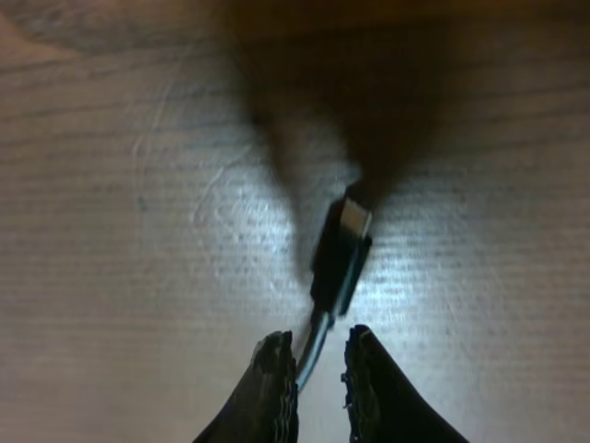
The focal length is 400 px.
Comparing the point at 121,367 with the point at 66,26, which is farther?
the point at 121,367

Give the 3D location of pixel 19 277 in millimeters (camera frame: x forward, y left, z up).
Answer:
(123, 84, -17)

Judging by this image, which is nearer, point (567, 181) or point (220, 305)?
point (567, 181)

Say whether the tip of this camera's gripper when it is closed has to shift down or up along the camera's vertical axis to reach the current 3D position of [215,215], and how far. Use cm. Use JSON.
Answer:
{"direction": "up", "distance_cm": 3.6}

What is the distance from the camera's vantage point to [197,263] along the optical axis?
0.363 feet

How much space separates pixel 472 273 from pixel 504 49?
0.175 ft

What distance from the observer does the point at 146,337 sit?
130 mm

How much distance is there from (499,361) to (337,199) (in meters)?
0.071

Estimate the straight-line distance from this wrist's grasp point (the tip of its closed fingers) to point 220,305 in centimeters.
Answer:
3.5

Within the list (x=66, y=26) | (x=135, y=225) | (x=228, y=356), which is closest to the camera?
(x=66, y=26)

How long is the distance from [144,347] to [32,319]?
0.124ft

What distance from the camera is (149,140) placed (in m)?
0.093

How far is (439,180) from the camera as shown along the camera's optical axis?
0.088 metres

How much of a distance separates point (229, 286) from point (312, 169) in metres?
0.044

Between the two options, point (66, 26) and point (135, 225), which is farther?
point (135, 225)

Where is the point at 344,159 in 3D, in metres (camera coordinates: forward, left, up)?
(0.089, -0.011, 0.014)

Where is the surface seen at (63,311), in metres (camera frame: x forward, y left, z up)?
(0.129, 0.074, -0.029)

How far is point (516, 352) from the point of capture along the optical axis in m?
0.112

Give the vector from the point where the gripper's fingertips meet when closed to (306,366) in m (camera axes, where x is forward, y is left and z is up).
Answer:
(0.029, -0.001, -0.011)

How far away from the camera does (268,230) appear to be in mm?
102

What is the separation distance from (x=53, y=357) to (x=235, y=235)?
0.091 m

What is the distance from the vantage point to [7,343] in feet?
0.463

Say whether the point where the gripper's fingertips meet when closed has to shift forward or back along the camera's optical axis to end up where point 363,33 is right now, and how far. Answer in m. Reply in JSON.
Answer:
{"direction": "back", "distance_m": 0.020}

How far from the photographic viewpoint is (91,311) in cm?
12.7

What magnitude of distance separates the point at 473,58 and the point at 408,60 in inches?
0.48

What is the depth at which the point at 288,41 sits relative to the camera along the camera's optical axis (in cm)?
7.8

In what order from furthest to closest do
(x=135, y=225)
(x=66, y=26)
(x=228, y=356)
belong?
(x=228, y=356) → (x=135, y=225) → (x=66, y=26)
